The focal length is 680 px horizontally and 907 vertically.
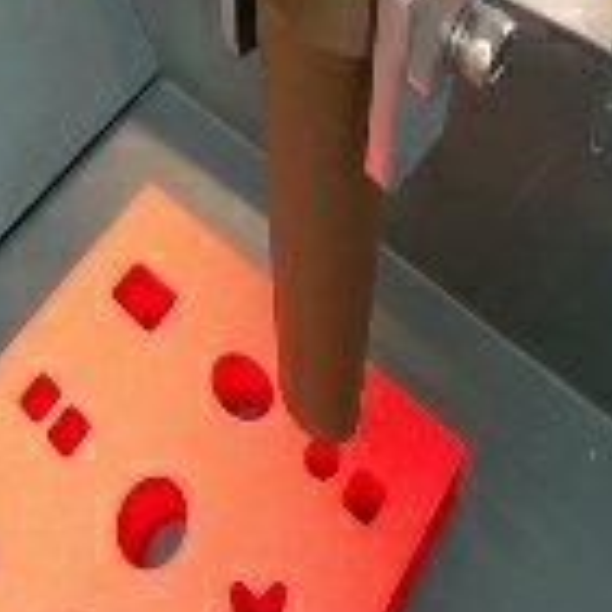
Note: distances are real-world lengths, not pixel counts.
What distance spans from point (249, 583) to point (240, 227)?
0.20m

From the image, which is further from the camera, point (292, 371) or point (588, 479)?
point (588, 479)

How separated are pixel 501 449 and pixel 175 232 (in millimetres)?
213

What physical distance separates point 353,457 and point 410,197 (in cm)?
14.1

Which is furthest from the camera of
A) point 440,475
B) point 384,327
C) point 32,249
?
point 32,249

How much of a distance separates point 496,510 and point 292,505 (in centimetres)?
12.0

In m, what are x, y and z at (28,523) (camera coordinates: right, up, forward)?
(-0.138, -0.080, 0.340)

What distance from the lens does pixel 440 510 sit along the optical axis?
13.71 inches

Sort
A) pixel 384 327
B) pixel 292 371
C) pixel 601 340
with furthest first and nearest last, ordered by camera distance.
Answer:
pixel 384 327, pixel 601 340, pixel 292 371

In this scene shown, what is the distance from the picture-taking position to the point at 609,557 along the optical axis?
369 millimetres

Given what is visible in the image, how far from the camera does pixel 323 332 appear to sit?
197mm

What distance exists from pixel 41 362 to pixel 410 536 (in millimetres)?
210

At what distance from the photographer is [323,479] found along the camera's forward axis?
1.208ft

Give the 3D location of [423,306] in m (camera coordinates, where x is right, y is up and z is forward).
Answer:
(0.075, 0.001, 0.436)

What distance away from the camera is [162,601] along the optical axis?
1.058ft

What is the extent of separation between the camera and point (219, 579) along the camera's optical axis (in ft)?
1.07

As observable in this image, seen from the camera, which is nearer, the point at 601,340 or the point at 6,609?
the point at 6,609

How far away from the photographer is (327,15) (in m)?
0.13

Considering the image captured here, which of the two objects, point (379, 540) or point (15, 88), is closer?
point (379, 540)

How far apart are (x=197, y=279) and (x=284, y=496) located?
0.11 metres

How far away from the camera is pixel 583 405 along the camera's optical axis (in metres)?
0.40

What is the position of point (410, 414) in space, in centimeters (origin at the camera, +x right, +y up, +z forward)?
(5.3, -4.1, 35.4)

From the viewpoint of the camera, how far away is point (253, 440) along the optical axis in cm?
35.2
